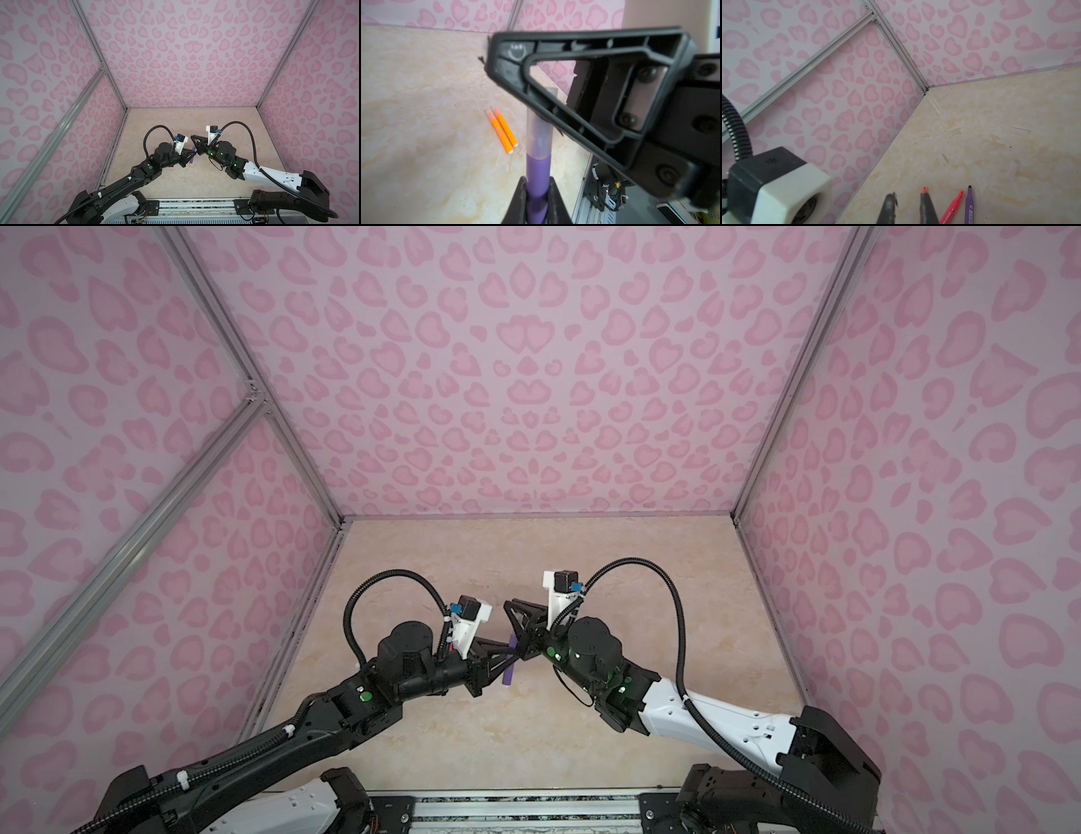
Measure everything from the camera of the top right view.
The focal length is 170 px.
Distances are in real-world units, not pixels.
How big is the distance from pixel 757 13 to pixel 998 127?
754 mm

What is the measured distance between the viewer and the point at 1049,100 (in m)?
0.394

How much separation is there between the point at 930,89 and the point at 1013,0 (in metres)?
0.445

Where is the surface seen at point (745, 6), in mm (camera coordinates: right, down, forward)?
(-458, -293, 512)

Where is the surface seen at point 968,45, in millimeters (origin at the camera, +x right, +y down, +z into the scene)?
(231, -217, 590)

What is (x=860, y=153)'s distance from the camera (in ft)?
2.357

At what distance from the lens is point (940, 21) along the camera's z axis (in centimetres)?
59.2

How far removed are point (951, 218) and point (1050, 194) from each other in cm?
17.5

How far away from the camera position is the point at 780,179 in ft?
0.313

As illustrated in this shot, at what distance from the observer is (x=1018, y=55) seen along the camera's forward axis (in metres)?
0.514

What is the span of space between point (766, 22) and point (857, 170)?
1.850 ft

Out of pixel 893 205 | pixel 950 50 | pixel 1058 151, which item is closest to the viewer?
pixel 893 205

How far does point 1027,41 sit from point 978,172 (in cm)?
37.0

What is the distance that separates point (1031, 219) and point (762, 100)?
0.673 m

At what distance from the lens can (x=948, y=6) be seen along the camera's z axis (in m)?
0.541

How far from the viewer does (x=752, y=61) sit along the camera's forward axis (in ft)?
1.720

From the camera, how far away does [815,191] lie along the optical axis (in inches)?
3.84

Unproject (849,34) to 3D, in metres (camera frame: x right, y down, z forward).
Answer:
(-0.193, -0.274, 0.649)

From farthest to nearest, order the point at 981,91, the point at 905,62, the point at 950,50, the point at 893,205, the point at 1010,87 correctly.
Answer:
1. the point at 905,62
2. the point at 950,50
3. the point at 981,91
4. the point at 1010,87
5. the point at 893,205

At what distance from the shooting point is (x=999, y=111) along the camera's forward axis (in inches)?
18.39

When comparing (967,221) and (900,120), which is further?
(900,120)

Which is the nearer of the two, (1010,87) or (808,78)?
(1010,87)

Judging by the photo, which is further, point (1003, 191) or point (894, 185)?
point (894, 185)
